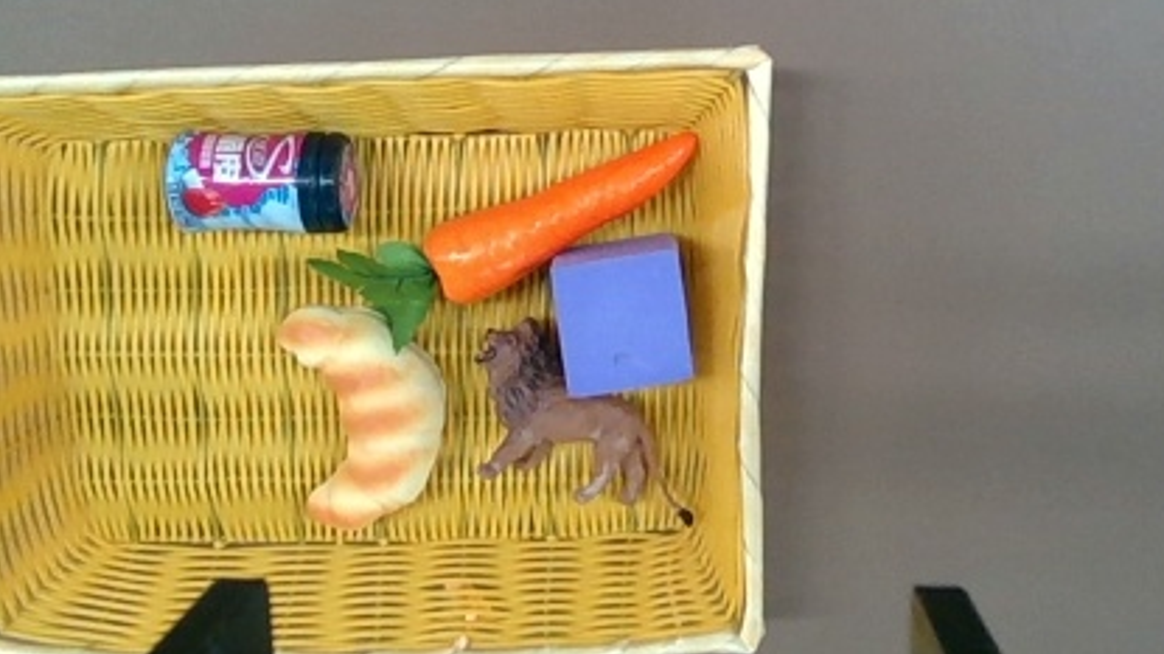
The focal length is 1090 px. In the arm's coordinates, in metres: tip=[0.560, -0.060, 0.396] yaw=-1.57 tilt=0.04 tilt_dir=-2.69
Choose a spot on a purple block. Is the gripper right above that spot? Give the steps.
Purple block: at (621, 293)
Where the gripper would land: (631, 217)
Error right in the picture: about -0.005 m
Error up in the picture: about -0.028 m
Picture right, in the arm's axes = (cos(yaw), sin(yaw)) = (cos(-1.57), sin(-1.57)) = (0.001, -1.000)
Picture up, in the arm's axes = (-sin(yaw), cos(yaw)) = (1.000, 0.001)
Move = error right * picture right + error up * picture up = -0.005 * (0.001, -1.000) + (-0.028) * (1.000, 0.001) = (-0.028, 0.005) m
Goal = tip + move = (0.560, -0.060) + (-0.028, 0.005) = (0.532, -0.055) m
Distance to move = sqrt((-0.028)^2 + 0.005^2) = 0.028 m
Lined up (within 0.02 m)? 0.028 >= 0.02, so no
